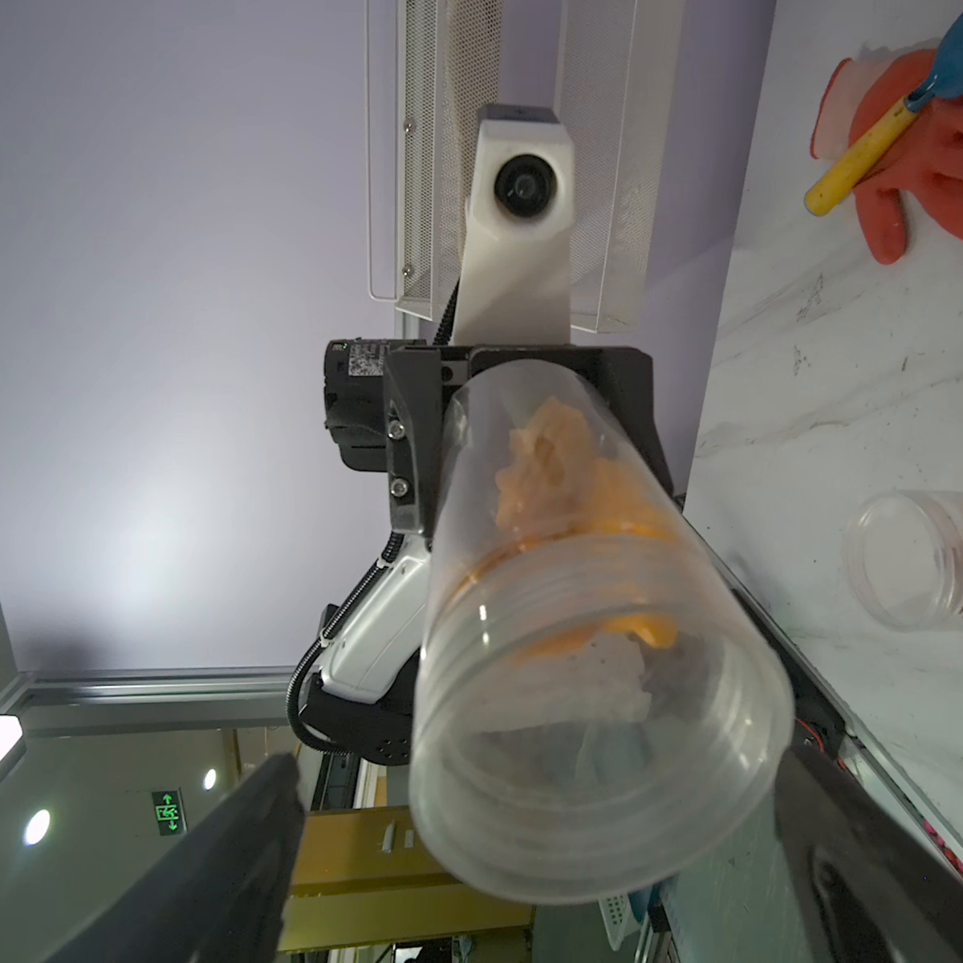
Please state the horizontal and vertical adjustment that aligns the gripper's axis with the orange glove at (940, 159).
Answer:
Move the gripper 0.267 m right and 0.100 m up.
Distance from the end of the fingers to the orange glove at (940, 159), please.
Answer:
The gap is 0.449 m.
